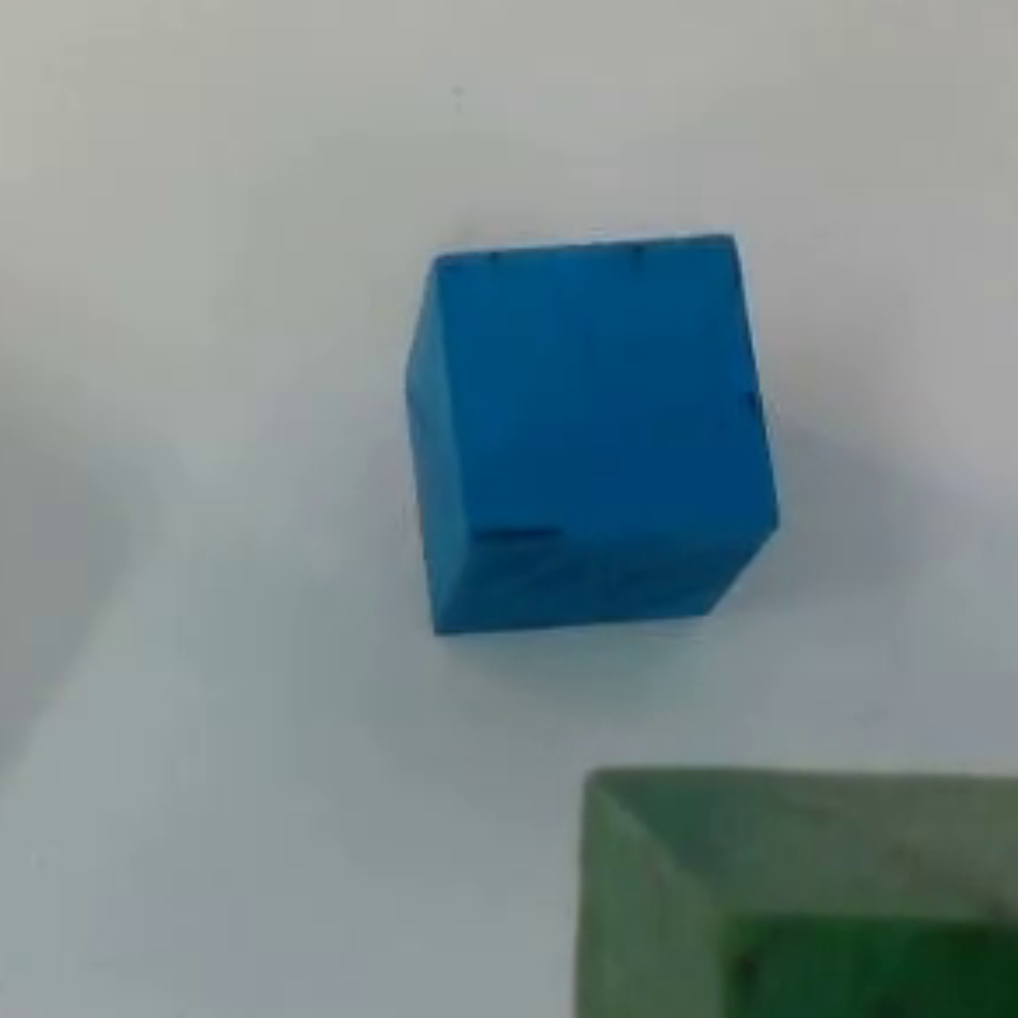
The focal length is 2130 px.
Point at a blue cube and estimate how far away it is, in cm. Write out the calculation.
Pixel: (585, 383)
Edges: (578, 244), (606, 621)
Size in the image = √((606 − 578)² + (621 − 244)²) = 378 px
Physical size ≈ 6.4 cm
Distance from the camera = focal length × physical size / size in the image = 2130 × 6.4 / 378 = 36.1 cm
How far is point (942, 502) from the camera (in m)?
0.383
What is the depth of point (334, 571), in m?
0.375
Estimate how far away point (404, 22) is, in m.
0.404
